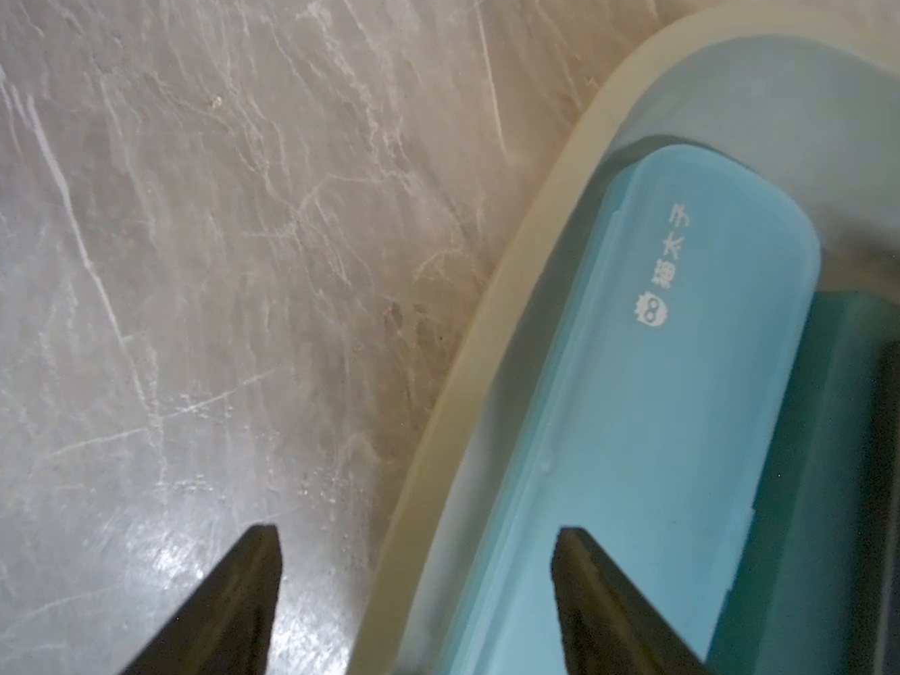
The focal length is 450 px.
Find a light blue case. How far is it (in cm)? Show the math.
Pixel: (664, 378)
Endpoints: (527, 417), (753, 498)
Apparent size = √((753 - 527)² + (498 - 417)²) = 240 px
Physical size ≈ 7.5 cm
Depth = focal length · physical size / apparent size = 450 · 7.5 / 240 = 14.1 cm
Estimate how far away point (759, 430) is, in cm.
14.4
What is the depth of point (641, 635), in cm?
6.6
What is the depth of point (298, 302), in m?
0.157
